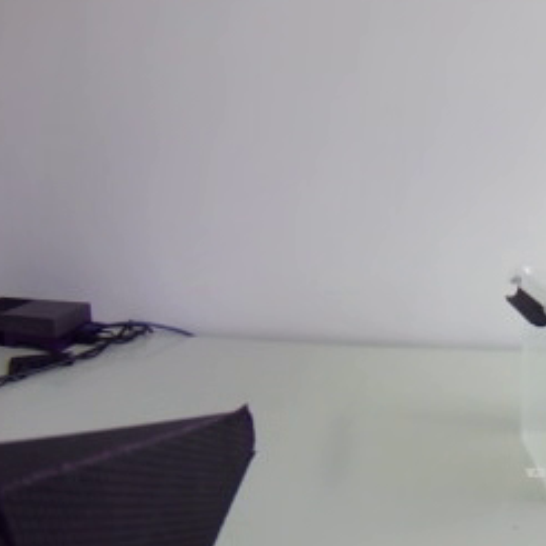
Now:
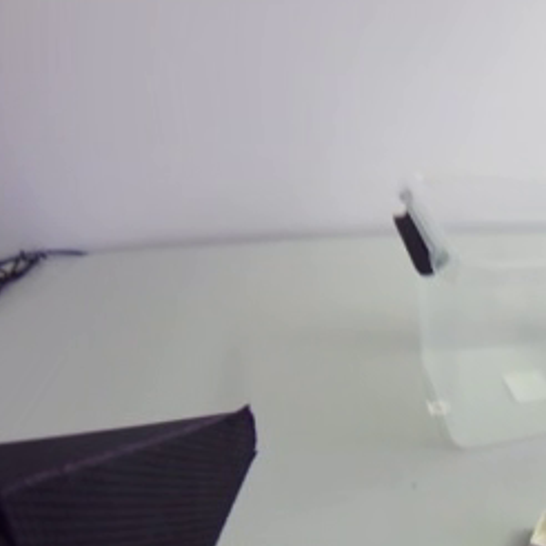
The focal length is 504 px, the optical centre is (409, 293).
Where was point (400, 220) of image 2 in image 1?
[513, 298]
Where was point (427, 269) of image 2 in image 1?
[541, 320]
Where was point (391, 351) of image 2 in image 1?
[492, 430]
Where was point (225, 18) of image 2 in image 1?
[349, 135]
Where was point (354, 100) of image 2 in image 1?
[459, 219]
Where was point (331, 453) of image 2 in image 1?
[437, 501]
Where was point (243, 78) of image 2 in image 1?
[361, 190]
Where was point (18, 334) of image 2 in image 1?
[124, 383]
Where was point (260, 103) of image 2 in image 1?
[376, 214]
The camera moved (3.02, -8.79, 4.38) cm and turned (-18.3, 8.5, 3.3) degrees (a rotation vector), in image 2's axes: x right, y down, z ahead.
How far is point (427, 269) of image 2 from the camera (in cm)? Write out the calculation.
In image 1: (541, 320)
Lens distortion: small
Corrected for the turn = (541, 320) rotated by (18.3, -8.5, -3.3) degrees = (463, 151)
Parallax in y = 151 − 269 = -118 px
Pixels from centre = 151 − 293 = -142 px
Depth = (focal length × move down − pixels from centre × move ahead) ÷ parallax = (504 × (-8.79) − (-142) × 4.38) ÷ (-118) = (-4430.16 − (-621.96)) ÷ (-118) = -3808.2 ÷ (-118) = 32.3 cm
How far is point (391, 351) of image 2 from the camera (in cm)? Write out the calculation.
In image 1: (492, 430)
Lens distortion: too large to triangulate
Depth by eye ≈ 51.2 cm
